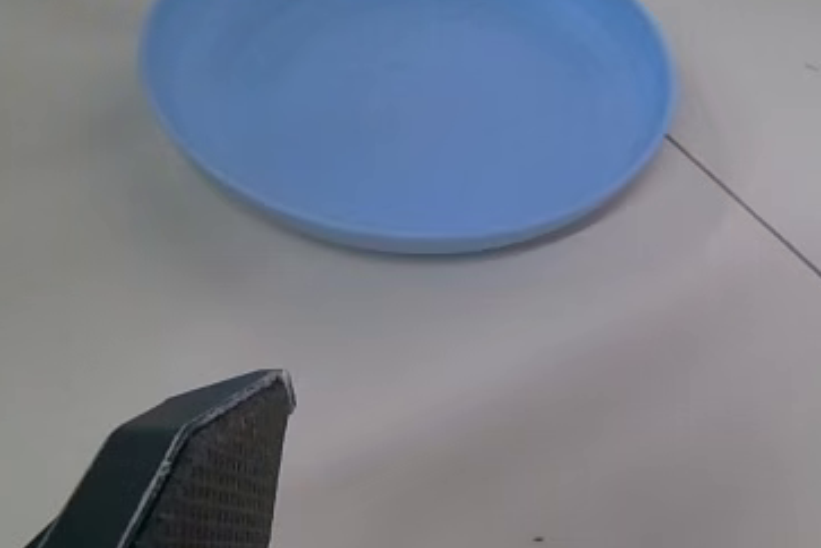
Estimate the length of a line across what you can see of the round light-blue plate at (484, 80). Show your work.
True span ~ 20.5 cm
Opposite edges: (143, 80), (672, 80)
Span in pixels = 672 - 143 = 529 px
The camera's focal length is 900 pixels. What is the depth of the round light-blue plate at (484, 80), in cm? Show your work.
Depth = focal length * true span / span in pixels = 900 * 20.5 / 529 = 34.9 cm
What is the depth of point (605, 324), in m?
0.298
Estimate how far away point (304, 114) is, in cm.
33.1
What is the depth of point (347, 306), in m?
0.285
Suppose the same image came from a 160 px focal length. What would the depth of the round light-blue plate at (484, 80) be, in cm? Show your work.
Depth = focal length * true span / span in pixels = 160 * 20.5 / 529 = 6.2 cm
